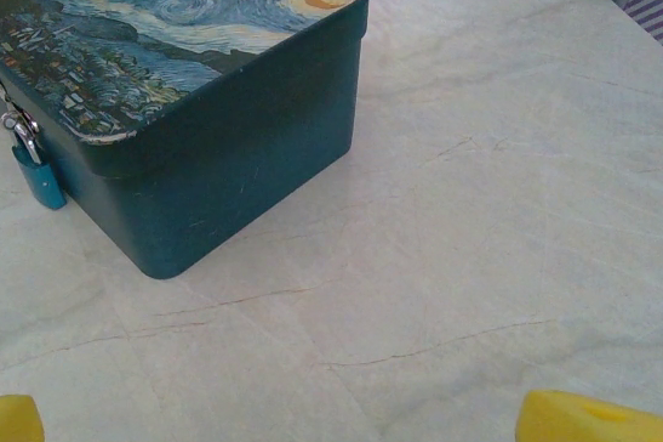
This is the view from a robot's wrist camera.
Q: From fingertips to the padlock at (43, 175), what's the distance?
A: Looks like 0.169 meters.
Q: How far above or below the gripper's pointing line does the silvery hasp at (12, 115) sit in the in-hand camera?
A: Offset is 0.032 meters up.
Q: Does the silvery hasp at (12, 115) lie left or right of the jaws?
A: Easy: left.
